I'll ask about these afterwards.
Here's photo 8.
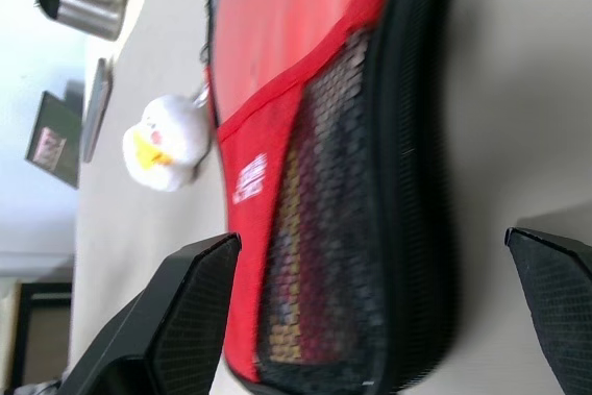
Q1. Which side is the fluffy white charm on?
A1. left

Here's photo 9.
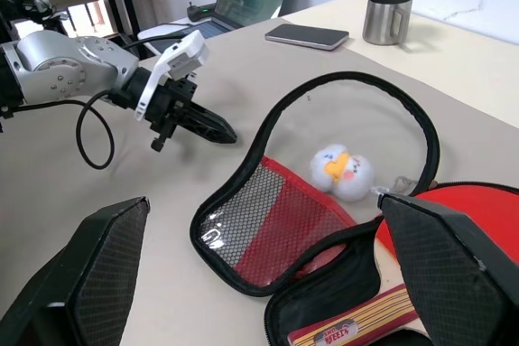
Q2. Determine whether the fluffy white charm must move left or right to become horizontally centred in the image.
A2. left

